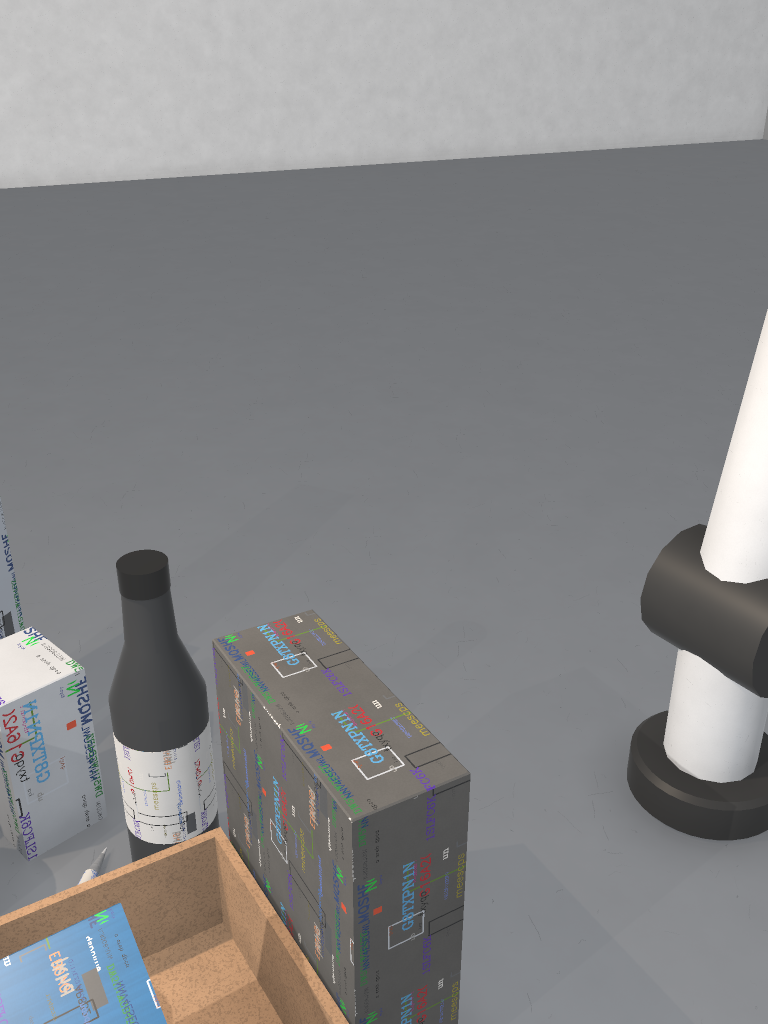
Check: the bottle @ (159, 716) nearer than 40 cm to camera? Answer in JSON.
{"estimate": false}

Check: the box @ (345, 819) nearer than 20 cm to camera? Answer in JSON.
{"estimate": false}

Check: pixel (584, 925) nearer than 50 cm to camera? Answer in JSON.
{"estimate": false}

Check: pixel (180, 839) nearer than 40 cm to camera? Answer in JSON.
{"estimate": false}

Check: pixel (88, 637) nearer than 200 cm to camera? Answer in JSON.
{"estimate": true}

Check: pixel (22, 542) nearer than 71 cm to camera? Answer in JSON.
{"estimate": false}

